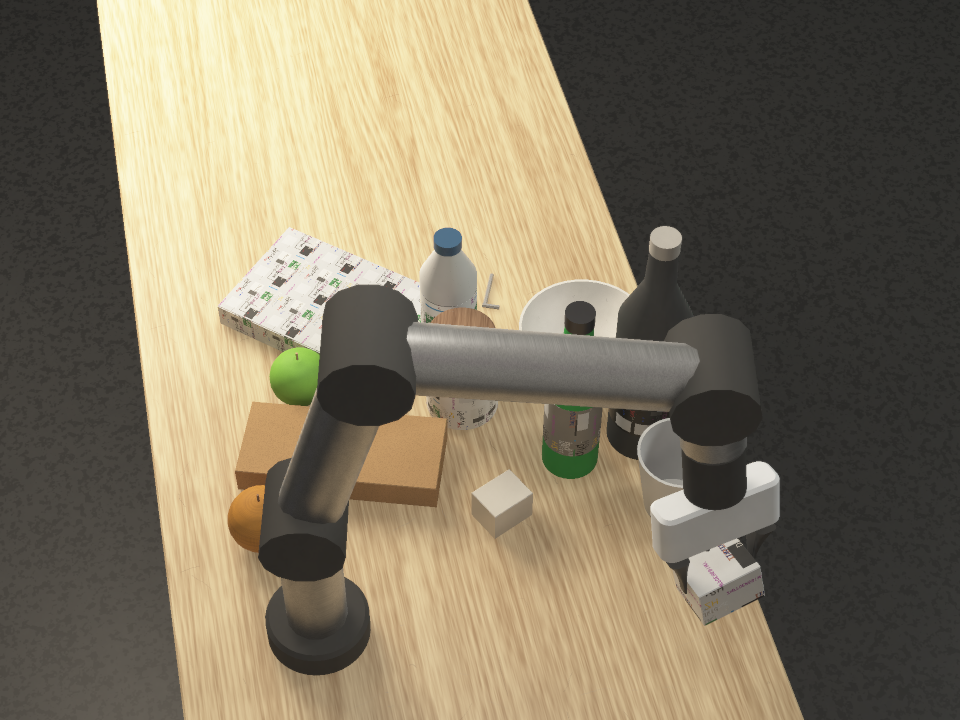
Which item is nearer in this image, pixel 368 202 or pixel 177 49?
pixel 368 202

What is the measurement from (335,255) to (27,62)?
5.969 feet

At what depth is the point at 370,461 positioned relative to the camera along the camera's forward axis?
1764mm

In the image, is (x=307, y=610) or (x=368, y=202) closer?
(x=307, y=610)

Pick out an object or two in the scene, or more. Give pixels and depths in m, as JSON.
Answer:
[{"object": "block", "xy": [501, 503], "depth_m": 1.722}]

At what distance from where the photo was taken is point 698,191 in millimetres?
3288

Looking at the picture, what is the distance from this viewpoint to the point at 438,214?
204.6cm

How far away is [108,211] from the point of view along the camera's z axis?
10.647 feet

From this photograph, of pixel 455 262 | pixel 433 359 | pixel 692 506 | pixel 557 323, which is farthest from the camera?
pixel 557 323

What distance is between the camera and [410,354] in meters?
1.326

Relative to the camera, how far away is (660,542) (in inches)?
59.95

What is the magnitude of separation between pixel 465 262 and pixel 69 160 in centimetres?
176.4

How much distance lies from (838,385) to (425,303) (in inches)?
53.17

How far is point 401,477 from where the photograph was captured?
1.751 meters

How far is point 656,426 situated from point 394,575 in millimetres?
307

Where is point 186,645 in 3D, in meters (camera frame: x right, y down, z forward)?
(-0.288, 0.280, 1.659)

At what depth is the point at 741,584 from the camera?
1570 mm

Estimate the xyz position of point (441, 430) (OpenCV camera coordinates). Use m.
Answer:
(-0.041, 0.075, 1.791)
